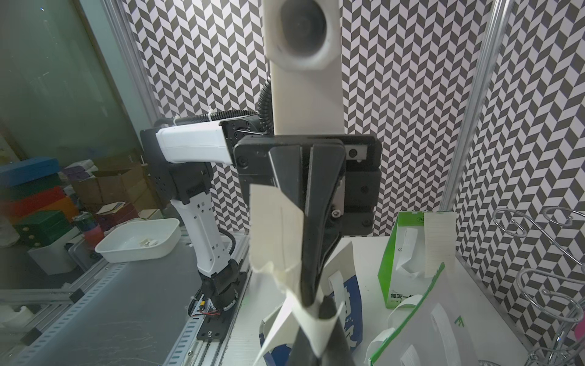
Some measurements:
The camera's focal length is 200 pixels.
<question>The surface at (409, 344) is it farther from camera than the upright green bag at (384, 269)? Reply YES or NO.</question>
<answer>NO</answer>
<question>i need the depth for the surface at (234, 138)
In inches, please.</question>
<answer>Approx. 10.5 in</answer>
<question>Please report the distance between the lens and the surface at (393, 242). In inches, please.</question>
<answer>Approx. 20.0 in</answer>
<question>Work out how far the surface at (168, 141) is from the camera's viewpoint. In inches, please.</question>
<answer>Approx. 13.7 in</answer>
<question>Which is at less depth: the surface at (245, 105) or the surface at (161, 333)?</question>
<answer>The surface at (161, 333)</answer>
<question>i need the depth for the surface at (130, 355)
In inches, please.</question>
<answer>Approx. 18.9 in</answer>
